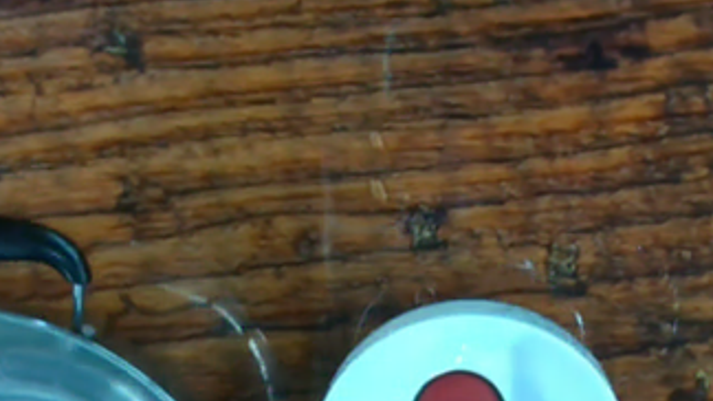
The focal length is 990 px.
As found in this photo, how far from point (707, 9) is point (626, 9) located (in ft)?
0.130

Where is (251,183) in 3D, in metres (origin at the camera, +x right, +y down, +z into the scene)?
(-0.053, -0.008, 0.514)

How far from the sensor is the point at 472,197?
0.504 m

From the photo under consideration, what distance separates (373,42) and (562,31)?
9.3 centimetres

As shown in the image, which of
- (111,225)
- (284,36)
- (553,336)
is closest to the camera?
(553,336)

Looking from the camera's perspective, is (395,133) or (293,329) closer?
(395,133)

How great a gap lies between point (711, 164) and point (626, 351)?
0.360 ft

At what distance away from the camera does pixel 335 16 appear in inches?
19.19

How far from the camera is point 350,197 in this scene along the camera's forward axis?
0.511m

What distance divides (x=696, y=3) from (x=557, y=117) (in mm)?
87

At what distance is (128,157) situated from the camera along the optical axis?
517mm

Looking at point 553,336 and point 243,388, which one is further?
point 243,388

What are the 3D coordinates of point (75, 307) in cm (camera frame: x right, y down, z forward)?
(-12.4, 4.7, 46.4)

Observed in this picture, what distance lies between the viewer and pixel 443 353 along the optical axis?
464 mm

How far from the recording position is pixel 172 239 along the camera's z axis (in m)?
0.526

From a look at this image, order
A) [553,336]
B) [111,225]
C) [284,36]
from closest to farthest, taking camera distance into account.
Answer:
[553,336] < [284,36] < [111,225]

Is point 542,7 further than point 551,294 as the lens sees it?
No

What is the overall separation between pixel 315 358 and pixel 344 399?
0.229ft

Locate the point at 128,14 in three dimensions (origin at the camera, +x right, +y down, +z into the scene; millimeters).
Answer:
(-109, -90, 497)

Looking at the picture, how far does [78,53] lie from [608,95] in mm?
261

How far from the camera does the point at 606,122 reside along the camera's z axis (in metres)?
0.487

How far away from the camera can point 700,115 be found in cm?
48.1

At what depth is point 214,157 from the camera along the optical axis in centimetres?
51.2
